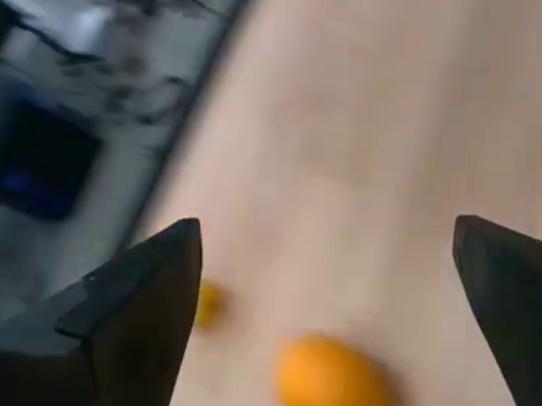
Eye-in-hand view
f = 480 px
Q: Would a 7.6 cm advance of the TCP along its approach vector fall short of the orange located at x=330, y=381?
A: Yes.
Q: Is the orange located at x=330, y=381 on the left or right of the gripper as seen in the photo?
A: Right.
